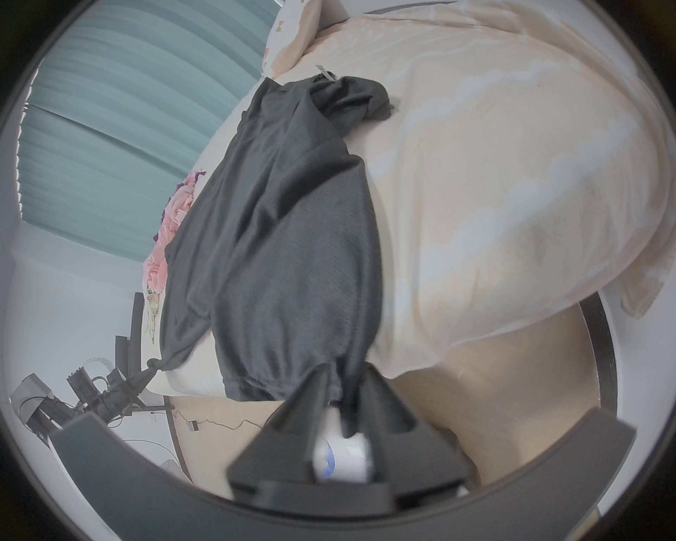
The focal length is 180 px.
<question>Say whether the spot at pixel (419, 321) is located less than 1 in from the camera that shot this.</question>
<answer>no</answer>
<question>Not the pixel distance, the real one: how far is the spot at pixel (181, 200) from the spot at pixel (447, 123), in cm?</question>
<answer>67.4 cm</answer>
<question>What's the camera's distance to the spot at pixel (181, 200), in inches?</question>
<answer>17.4 in</answer>
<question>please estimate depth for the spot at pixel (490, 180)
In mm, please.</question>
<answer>62 mm</answer>
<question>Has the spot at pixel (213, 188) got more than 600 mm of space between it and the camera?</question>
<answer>no</answer>
